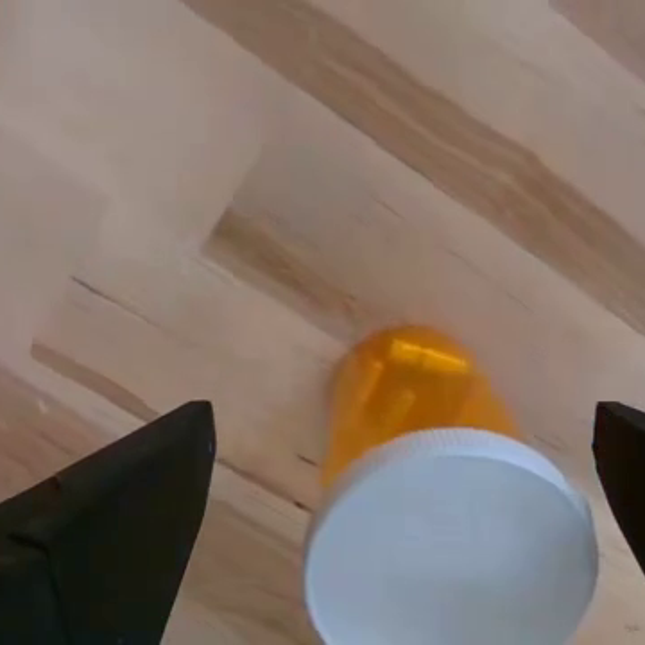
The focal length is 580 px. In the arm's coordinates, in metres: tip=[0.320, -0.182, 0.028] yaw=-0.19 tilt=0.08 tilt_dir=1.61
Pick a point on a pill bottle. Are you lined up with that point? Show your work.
Pill bottle: pixel (441, 493)
Where the gripper would land: (414, 422)
Error right in the picture ~ 0.002 m
Error up in the picture ~ 0.002 m
Picture right, in the arm's axes = (cos(yaw), sin(yaw)) = (cos(-0.19), sin(-0.19)) = (0.982, -0.189)
Picture up, in the arm's axes = (-sin(yaw), cos(yaw)) = (0.189, 0.982)
Move = error right * picture right + error up * picture up = 0.002 * (0.982, -0.189) + 0.002 * (0.189, 0.982) = (0.002, 0.002) m
New position = tip + move = (0.320, -0.182) + (0.002, 0.002) = (0.322, -0.180) m
Length of the move = sqrt(0.002**2 + 0.002**2) = 0.003 m
Lined up (within 0.02 m)? 0.003 < 0.02, so yes
